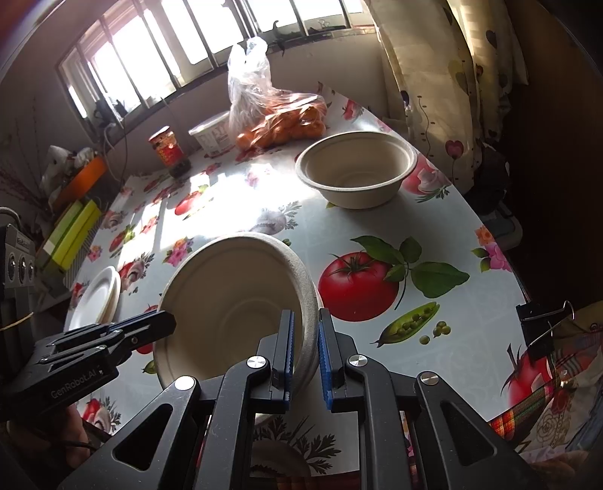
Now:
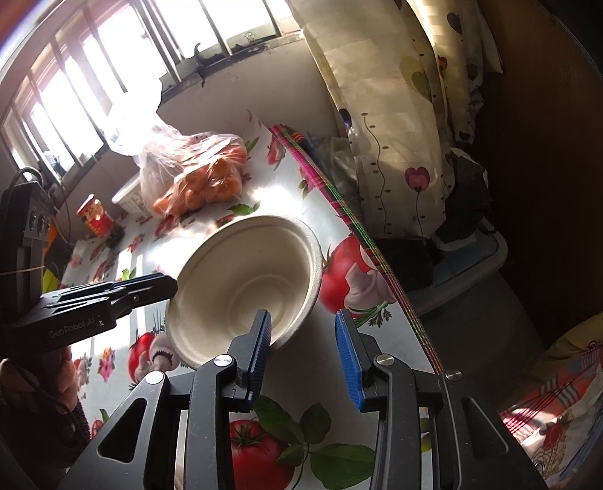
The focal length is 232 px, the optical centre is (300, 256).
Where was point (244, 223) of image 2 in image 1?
[353, 134]
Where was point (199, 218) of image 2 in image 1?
[285, 148]
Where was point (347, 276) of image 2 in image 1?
[418, 175]
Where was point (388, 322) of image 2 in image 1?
[447, 196]
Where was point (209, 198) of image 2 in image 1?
[297, 134]
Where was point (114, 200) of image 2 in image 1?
[191, 132]
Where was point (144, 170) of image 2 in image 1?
[235, 107]
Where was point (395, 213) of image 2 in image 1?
hidden
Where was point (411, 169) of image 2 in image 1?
[450, 141]
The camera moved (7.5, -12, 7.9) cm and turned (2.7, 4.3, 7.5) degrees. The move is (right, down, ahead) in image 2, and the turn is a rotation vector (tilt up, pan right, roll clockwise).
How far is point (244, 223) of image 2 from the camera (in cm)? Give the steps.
In image 1: (353, 134)
Lens distortion: too large to triangulate
Estimated depth: about 19.4 cm
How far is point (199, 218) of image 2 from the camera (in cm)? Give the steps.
In image 1: (285, 148)
Lens distortion: too large to triangulate
Estimated depth: about 33.8 cm
